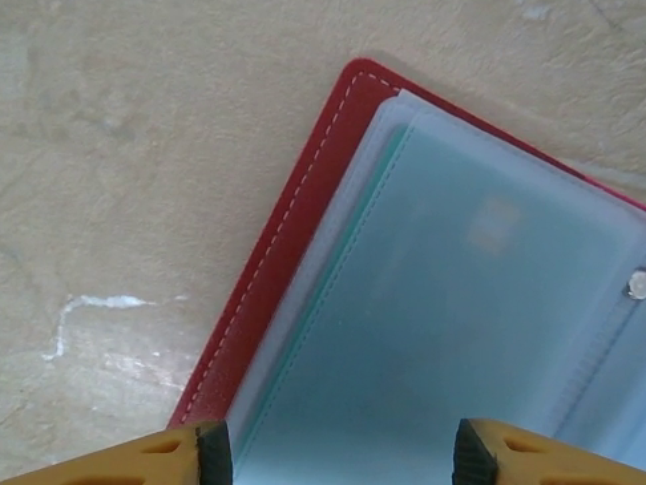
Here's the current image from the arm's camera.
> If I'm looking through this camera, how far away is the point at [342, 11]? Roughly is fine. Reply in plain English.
The distance between the camera and the point at [342, 11] comes out to 12 cm.
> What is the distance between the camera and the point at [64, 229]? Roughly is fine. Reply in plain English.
The range from the camera to the point at [64, 229] is 13 cm.
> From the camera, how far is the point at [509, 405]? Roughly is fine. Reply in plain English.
The camera is separated from the point at [509, 405] by 11 cm.
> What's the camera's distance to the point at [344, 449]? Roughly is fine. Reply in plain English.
The distance between the lens and the point at [344, 449] is 12 cm.
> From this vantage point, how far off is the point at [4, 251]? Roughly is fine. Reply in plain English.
The estimated depth of the point at [4, 251] from the camera is 13 cm.
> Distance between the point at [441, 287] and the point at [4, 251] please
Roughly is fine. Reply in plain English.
The straight-line distance between the point at [441, 287] and the point at [4, 251] is 10 cm.
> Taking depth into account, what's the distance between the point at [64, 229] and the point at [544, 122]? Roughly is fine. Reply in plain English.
The point at [64, 229] and the point at [544, 122] sit about 11 cm from each other.
